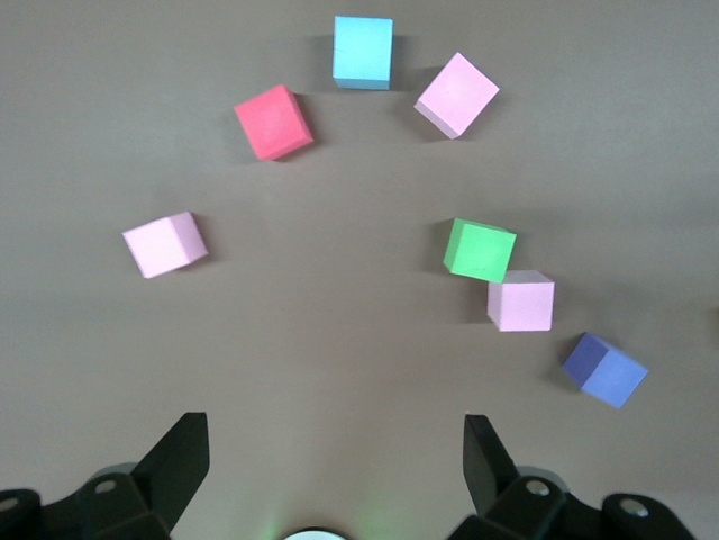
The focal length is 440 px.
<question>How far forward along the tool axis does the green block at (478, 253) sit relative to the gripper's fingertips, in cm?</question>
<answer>Around 34.8 cm forward.</answer>
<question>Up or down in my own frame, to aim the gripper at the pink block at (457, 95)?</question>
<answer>It's up.</answer>
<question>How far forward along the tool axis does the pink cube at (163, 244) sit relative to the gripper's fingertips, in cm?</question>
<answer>Around 36.0 cm forward.</answer>
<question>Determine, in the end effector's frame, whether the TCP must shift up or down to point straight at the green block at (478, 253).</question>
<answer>Move up.</answer>
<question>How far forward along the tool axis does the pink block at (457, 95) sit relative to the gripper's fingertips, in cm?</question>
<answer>Around 32.4 cm forward.</answer>
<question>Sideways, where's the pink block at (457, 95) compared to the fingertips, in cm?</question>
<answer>Should be 11.2 cm to the right.</answer>
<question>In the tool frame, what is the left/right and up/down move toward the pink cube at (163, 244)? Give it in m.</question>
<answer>Shift 0.228 m to the left and 0.067 m up.</answer>
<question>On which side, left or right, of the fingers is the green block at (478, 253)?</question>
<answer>Right for the green block at (478, 253).</answer>
